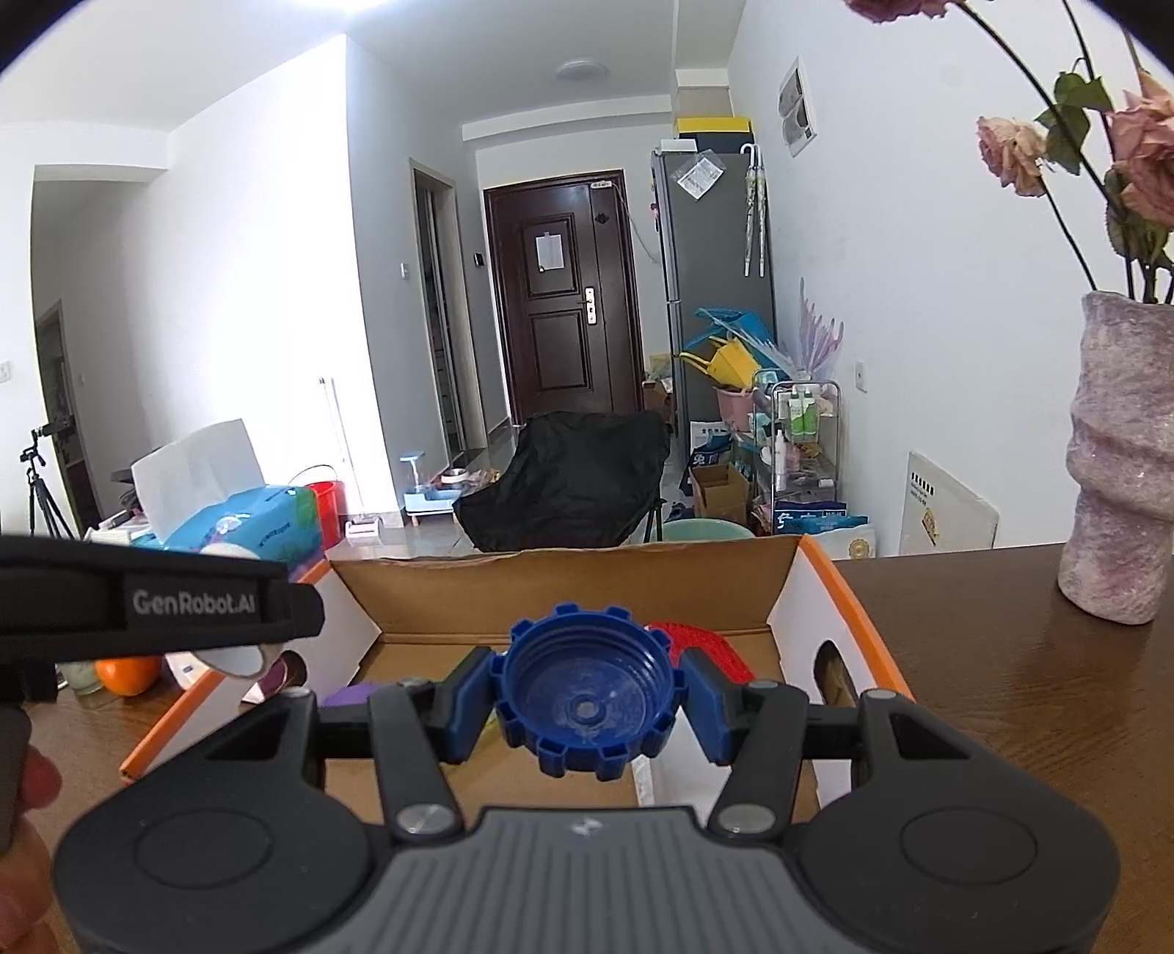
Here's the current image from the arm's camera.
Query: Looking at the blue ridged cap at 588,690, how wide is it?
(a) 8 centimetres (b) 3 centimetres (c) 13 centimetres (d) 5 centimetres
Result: d
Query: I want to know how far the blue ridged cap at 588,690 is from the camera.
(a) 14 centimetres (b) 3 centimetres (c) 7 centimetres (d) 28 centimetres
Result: a
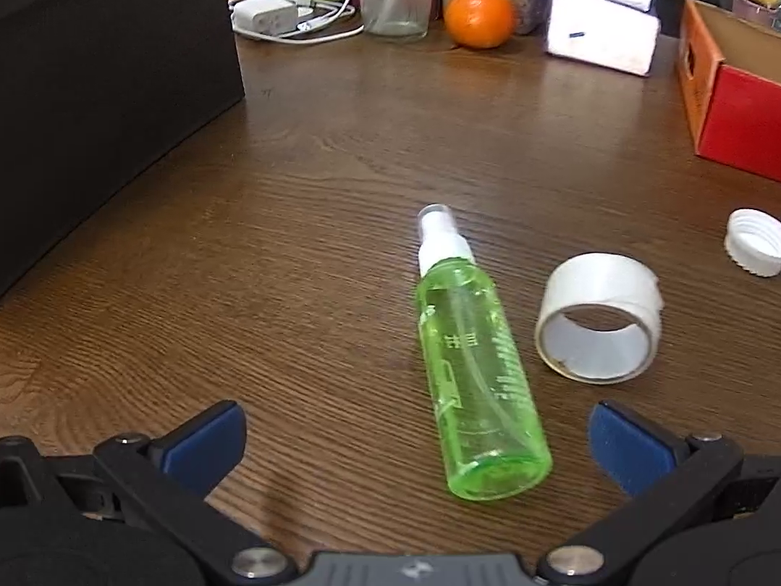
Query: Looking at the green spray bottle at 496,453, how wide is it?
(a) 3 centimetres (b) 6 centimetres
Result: a
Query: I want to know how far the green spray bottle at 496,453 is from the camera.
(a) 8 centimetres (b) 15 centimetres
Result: b
